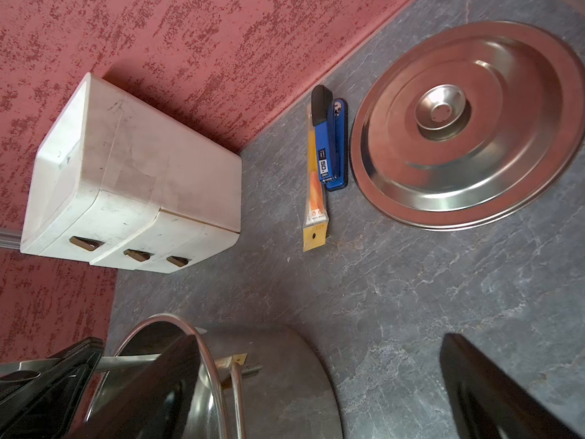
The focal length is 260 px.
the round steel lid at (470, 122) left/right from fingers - 17.5 cm to the right
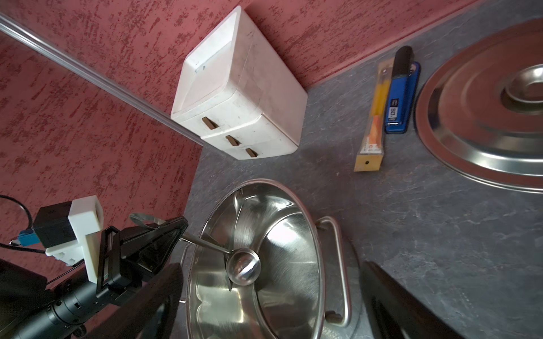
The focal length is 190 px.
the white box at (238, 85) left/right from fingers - 6.2 cm to the left
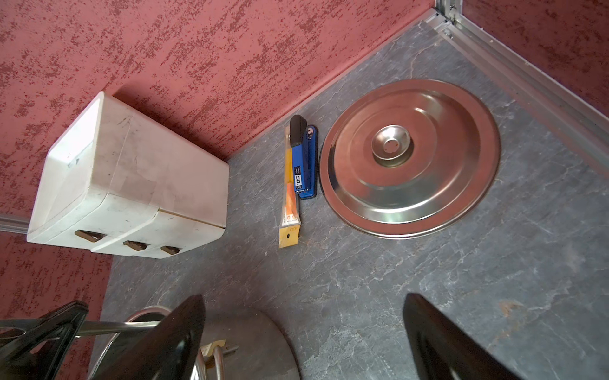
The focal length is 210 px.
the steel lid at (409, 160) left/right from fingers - 15.8 cm to the right
